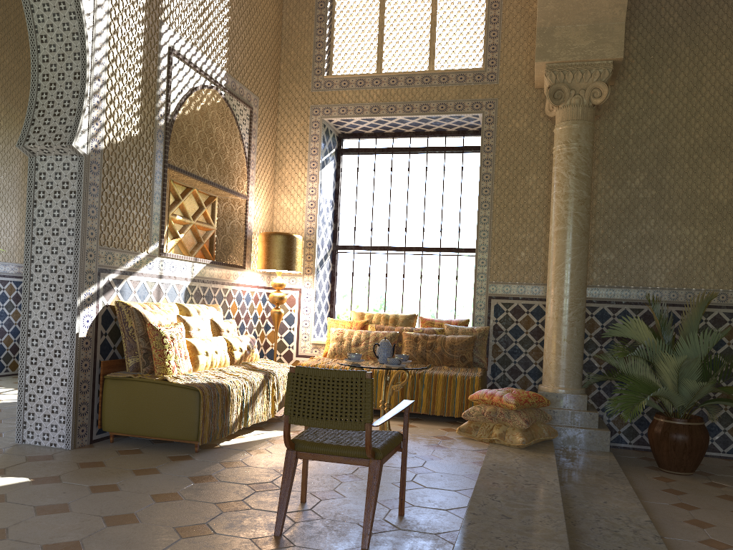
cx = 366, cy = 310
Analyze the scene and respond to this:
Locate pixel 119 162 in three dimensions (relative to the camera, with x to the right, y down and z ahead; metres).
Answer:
(-2.81, -1.69, 7.23)

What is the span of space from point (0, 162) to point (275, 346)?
6395 mm

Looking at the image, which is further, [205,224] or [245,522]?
[205,224]

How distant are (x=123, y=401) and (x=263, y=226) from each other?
492 cm

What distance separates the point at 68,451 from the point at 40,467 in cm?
64

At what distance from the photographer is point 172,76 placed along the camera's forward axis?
26.9 feet

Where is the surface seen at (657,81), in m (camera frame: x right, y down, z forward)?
(4.53, -3.55, 9.87)

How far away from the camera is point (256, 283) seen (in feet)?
35.9

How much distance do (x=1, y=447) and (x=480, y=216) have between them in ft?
24.8

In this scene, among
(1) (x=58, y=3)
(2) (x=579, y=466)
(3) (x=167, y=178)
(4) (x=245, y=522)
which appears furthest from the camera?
(3) (x=167, y=178)

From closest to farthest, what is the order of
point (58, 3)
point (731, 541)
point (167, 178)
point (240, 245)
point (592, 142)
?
point (731, 541) → point (58, 3) → point (167, 178) → point (592, 142) → point (240, 245)

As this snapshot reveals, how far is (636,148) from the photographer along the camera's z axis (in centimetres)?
994

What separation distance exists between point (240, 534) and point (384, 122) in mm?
8540

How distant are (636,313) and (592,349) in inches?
34.2

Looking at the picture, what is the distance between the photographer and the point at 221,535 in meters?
4.44

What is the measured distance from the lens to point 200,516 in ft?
15.8

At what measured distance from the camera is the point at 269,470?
6.23 meters

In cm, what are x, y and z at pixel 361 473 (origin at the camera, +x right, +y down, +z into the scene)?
(-5, 162, 632)

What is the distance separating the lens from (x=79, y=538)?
428 cm

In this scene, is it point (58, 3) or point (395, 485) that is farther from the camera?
point (58, 3)

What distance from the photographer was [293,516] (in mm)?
4915

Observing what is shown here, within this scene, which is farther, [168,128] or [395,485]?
[168,128]

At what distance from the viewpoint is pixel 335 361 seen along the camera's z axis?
1019 centimetres
